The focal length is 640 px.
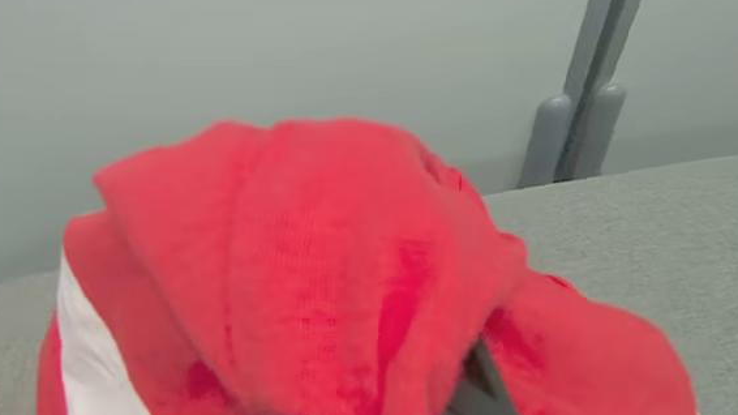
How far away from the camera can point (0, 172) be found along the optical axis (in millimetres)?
582

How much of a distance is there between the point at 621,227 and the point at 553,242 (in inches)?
2.06

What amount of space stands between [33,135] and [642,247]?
1.632 ft

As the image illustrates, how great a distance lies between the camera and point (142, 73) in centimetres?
54.4

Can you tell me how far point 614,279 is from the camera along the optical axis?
1.285 feet

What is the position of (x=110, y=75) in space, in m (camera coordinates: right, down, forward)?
(-0.209, -0.107, 0.542)

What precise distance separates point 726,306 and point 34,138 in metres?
0.555

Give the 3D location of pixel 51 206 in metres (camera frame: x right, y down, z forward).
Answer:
(-0.298, 0.000, 0.623)

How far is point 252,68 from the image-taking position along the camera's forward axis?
0.549 meters

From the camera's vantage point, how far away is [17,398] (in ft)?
1.126

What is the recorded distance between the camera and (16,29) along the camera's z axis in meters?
0.499

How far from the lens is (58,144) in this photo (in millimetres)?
580

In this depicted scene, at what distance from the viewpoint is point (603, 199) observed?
45.4 centimetres
